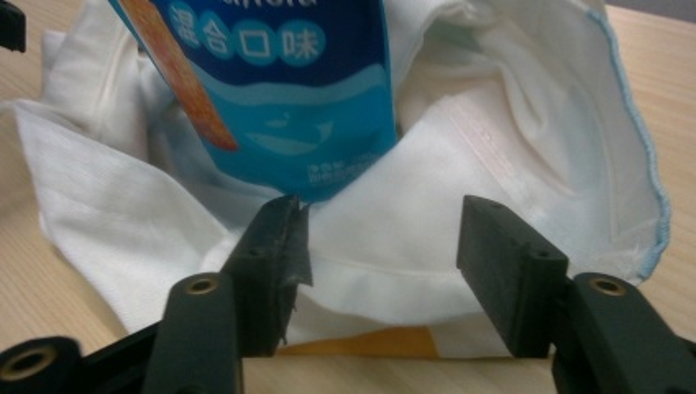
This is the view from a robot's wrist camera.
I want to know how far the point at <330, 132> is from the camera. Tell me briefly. Its depth is about 6.0 inches.
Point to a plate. I'd need a view that shows the plate, and this one doesn't.
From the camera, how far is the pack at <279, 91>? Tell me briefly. 5.3 inches, roughly.
